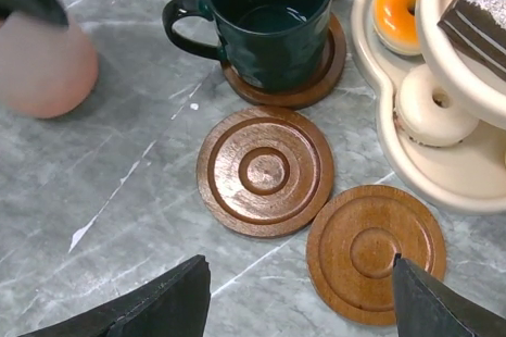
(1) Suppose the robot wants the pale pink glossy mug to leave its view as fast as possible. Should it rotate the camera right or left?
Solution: right
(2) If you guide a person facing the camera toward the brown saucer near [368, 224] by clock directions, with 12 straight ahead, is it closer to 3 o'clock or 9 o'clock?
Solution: 9 o'clock
